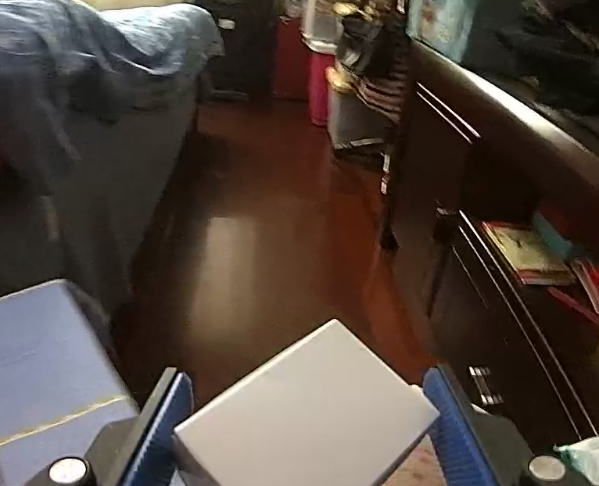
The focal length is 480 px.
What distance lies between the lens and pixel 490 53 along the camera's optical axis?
2.744 ft

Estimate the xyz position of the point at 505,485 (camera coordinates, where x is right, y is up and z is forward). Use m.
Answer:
(0.037, -0.043, 0.072)

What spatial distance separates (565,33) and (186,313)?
1.002 m

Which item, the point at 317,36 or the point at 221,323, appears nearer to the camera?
the point at 221,323

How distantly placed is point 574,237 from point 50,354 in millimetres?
818

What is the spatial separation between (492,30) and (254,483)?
93.8 cm

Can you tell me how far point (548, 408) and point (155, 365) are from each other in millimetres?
782

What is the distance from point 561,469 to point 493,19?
92.6 cm

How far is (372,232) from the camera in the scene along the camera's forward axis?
155.7 cm

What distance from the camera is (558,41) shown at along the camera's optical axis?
22.75 inches

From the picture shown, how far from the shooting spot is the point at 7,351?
1.056 feet

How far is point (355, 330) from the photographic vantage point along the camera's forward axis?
3.800ft

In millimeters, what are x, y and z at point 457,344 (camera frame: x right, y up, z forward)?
(312, -201, 898)

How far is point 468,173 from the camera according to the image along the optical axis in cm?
87.6

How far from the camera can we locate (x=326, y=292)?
1.278 metres

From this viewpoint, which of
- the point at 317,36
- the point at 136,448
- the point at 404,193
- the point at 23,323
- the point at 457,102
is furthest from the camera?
the point at 317,36

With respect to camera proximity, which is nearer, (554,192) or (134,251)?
(554,192)

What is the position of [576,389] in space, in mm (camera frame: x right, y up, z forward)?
(360, -190, 530)

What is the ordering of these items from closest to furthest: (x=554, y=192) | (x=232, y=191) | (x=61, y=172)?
(x=61, y=172), (x=554, y=192), (x=232, y=191)

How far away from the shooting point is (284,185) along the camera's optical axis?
1802mm

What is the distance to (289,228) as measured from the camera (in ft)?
5.038

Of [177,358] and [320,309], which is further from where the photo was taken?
[320,309]

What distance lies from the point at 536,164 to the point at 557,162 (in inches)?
2.23
